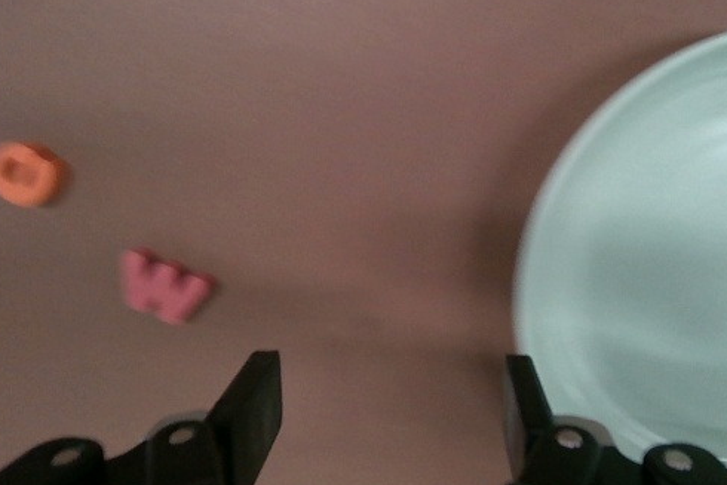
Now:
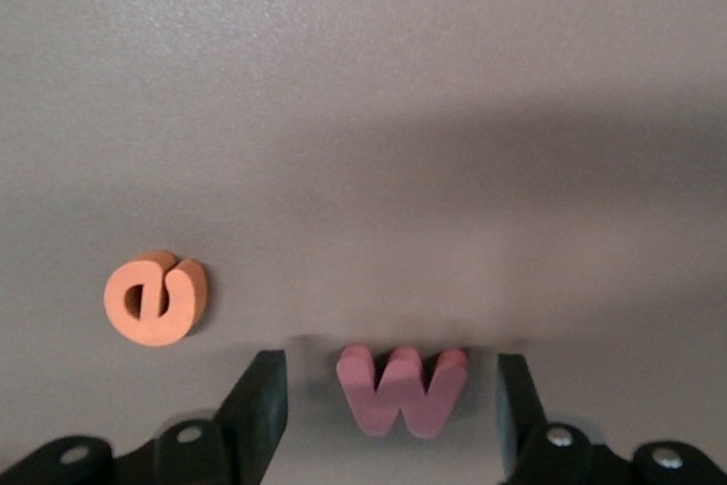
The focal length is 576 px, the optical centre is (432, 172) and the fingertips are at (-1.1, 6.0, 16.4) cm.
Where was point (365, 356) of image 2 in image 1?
[142, 253]
